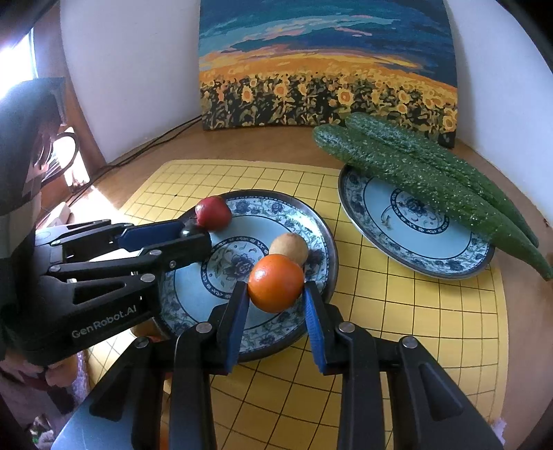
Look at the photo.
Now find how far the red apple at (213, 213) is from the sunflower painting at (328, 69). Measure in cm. ~30.7 centimetres
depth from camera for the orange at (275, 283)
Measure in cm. ~10.8 centimetres
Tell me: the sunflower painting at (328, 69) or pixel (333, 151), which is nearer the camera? pixel (333, 151)
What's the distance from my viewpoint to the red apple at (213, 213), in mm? ~163 millimetres
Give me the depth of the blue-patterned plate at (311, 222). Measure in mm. ~167 millimetres
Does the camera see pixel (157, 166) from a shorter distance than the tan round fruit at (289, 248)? no
